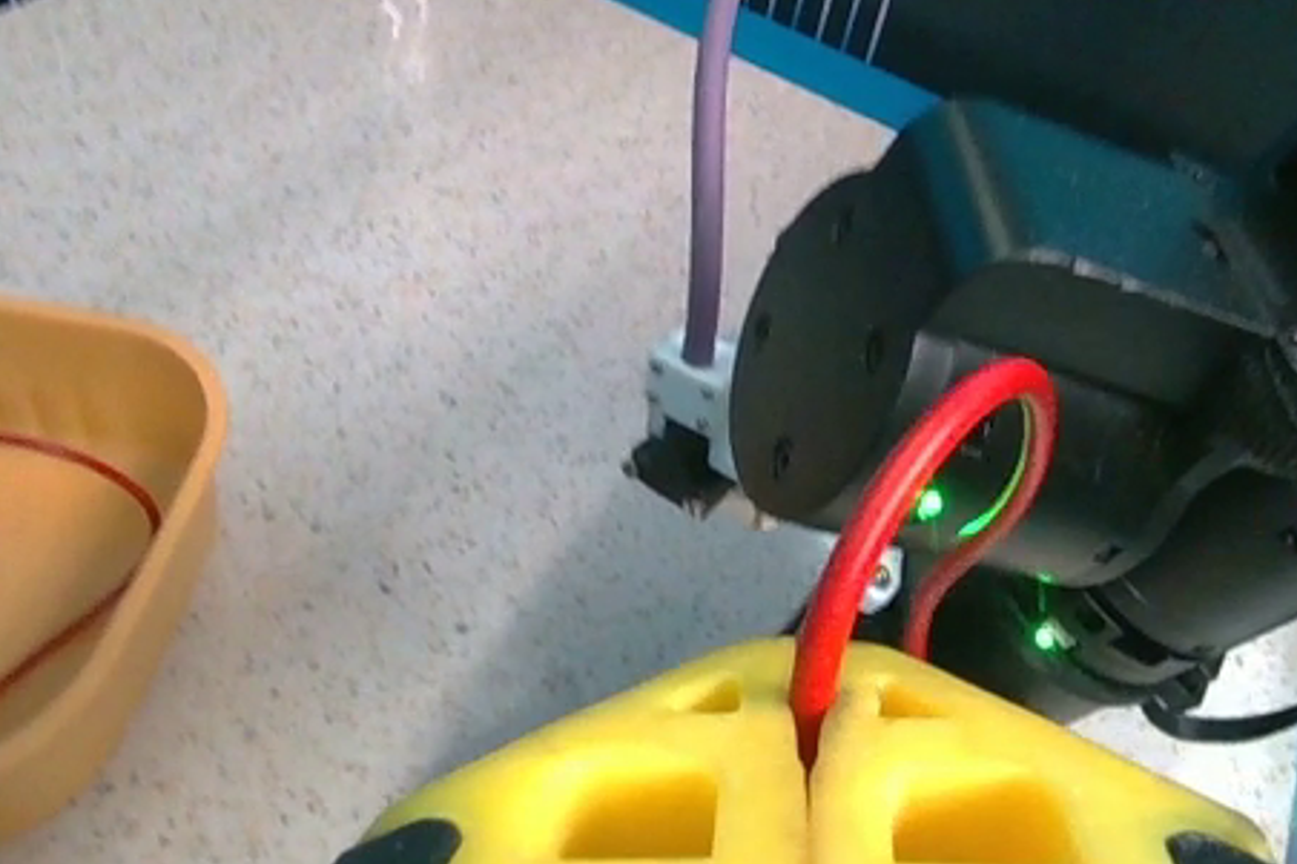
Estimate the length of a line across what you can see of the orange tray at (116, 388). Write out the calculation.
Physical size: about 15.5 cm
Edges: (51, 308), (51, 813)
Size in pixels = 813 - 308 = 505 px
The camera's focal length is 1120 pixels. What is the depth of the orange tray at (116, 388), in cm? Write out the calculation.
Distance = focal length * physical size / size in pixels = 1120 * 15.5 / 505 = 34.4 cm
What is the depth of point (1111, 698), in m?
0.226
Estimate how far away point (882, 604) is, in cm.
25.1
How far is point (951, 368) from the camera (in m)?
0.152
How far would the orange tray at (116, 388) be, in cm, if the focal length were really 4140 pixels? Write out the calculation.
Distance = focal length * physical size / size in pixels = 4140 * 15.5 / 505 = 127.1 cm
